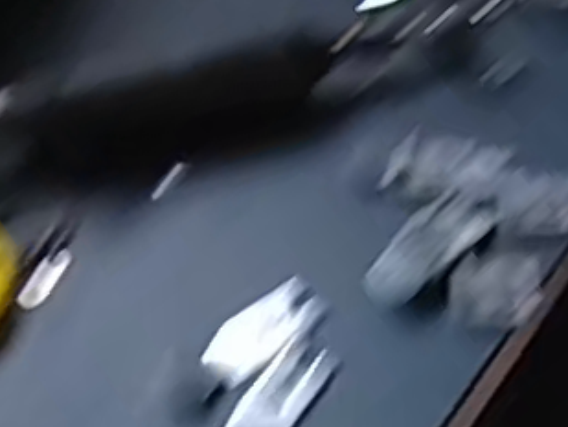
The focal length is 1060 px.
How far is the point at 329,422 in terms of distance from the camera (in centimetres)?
37.4

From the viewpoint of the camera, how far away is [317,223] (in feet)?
1.442

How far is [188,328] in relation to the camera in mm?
399

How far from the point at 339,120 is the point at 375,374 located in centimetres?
14.2

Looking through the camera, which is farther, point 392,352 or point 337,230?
point 337,230

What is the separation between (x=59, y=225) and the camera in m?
0.440

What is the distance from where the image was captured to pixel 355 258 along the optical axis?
421 millimetres

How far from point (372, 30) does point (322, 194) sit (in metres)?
0.103

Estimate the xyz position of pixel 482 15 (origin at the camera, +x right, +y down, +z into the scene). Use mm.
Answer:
(91, -91, 488)

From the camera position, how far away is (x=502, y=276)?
40.7 cm

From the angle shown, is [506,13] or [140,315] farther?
[506,13]

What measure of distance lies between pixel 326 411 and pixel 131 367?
0.239ft

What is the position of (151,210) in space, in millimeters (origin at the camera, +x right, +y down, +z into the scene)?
(-56, -1, 451)

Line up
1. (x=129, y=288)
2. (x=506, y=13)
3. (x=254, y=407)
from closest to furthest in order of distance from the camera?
(x=254, y=407)
(x=129, y=288)
(x=506, y=13)

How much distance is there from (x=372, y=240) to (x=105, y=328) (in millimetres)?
111

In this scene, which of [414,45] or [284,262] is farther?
[414,45]

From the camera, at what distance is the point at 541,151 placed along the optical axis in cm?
48.0

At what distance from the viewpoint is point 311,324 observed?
402mm

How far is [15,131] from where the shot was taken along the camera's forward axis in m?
0.460

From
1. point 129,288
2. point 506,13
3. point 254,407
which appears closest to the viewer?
point 254,407

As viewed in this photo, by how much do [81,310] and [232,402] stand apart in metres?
0.076

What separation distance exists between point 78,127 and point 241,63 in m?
0.078

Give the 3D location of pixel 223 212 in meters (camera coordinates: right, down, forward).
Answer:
(-0.026, 0.000, 0.448)
